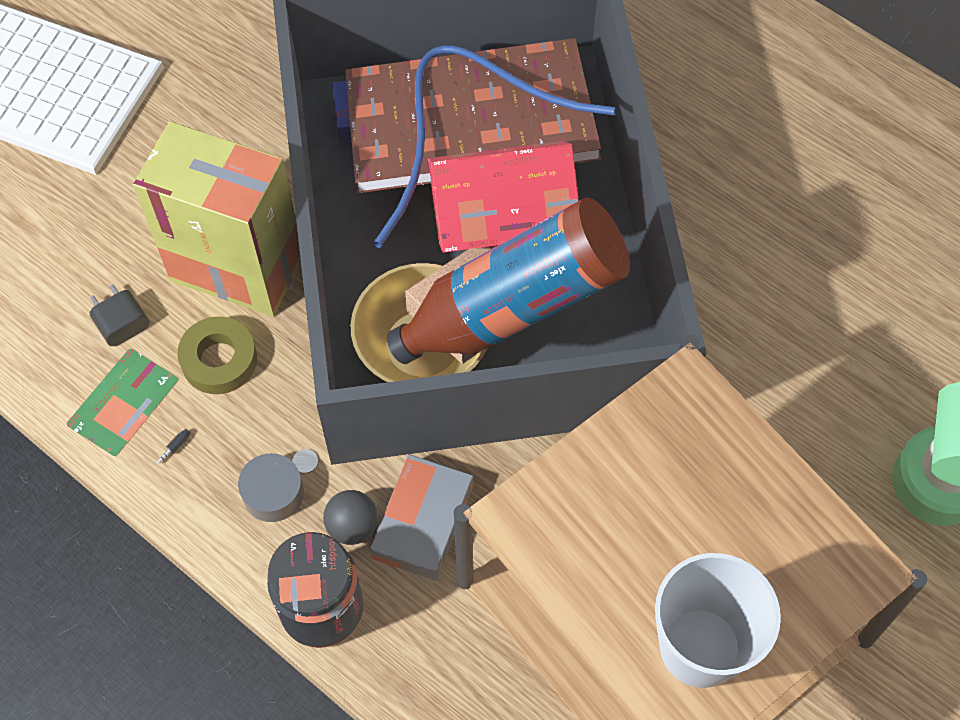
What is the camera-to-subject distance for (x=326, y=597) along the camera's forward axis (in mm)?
1082

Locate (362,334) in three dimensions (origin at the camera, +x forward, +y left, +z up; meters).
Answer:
(1.252, 0.099, 0.021)

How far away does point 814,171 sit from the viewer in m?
1.354

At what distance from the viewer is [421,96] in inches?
50.70

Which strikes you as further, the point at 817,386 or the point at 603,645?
the point at 817,386

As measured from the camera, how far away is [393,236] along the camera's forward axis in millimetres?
1322

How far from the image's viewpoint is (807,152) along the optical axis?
1364 millimetres

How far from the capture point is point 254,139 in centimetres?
137.1

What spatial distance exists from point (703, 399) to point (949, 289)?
13.50 inches

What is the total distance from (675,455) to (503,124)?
1.193ft

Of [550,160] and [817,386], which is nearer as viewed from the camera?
[550,160]

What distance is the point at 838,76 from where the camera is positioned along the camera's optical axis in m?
1.401

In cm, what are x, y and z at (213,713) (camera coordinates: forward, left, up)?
(185.0, 33.1, -43.9)

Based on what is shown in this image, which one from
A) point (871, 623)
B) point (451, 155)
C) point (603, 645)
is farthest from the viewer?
point (451, 155)

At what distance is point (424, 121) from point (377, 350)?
19.9 cm

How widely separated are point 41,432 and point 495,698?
439 millimetres

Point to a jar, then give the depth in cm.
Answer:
[315,589], 108.4 cm

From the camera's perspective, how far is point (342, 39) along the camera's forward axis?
1352mm
